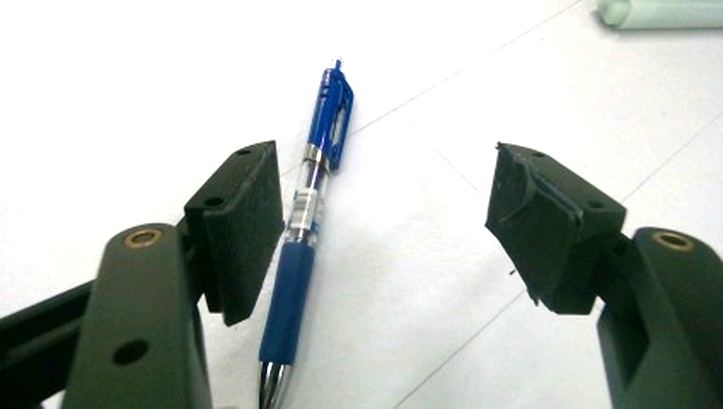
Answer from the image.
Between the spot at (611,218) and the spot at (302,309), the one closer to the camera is the spot at (611,218).
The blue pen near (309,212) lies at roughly 5.3 inches from the camera.
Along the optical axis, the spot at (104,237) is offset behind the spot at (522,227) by 1.7 inches.
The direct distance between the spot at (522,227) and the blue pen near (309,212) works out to 2.8 inches.
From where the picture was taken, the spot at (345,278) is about 5.2 inches away.
